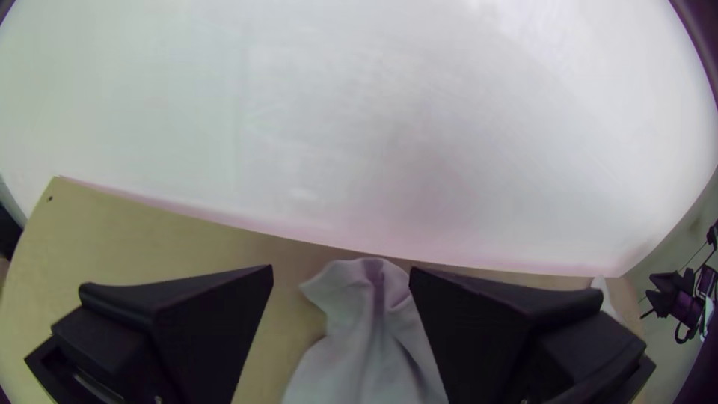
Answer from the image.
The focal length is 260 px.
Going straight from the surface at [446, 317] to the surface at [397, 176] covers 112mm.
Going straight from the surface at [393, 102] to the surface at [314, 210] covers 101mm.
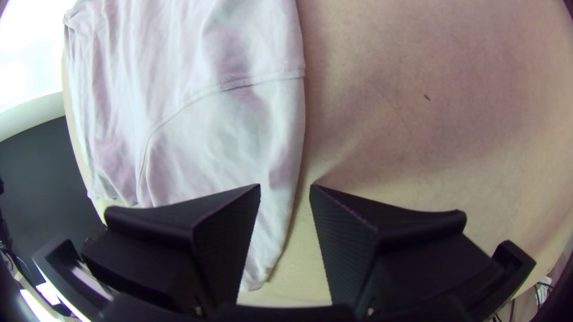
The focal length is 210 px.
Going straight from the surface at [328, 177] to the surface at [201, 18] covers 124mm.
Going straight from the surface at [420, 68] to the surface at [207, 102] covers 119mm.
